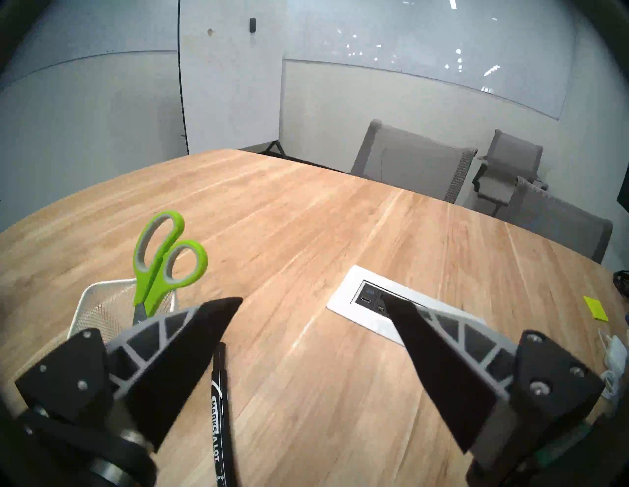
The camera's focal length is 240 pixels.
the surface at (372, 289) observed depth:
40 centimeters
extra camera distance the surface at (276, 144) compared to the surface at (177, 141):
80 centimeters
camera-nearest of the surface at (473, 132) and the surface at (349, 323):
the surface at (349, 323)
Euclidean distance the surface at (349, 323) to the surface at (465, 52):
238 centimeters
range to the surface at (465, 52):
160 centimeters
